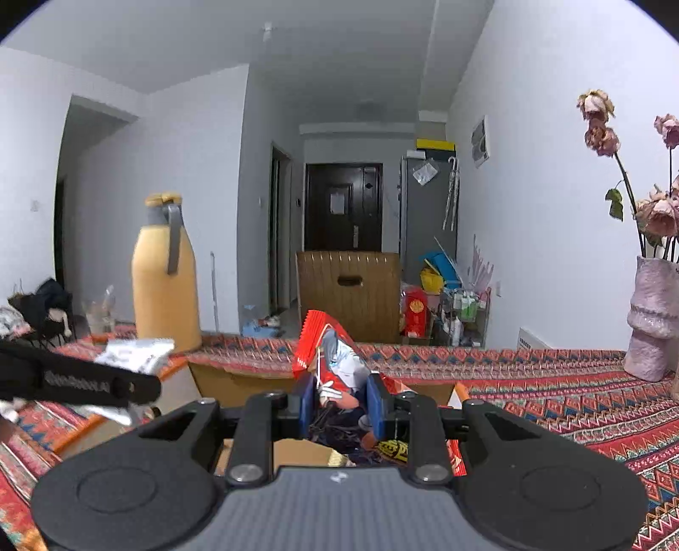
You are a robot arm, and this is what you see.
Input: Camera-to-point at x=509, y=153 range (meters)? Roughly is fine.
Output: 1.5 meters
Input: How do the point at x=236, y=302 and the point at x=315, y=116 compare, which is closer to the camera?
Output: the point at x=236, y=302
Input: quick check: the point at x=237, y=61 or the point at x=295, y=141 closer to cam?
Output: the point at x=237, y=61
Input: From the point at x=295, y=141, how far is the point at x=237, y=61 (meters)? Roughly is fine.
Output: 1.9 meters
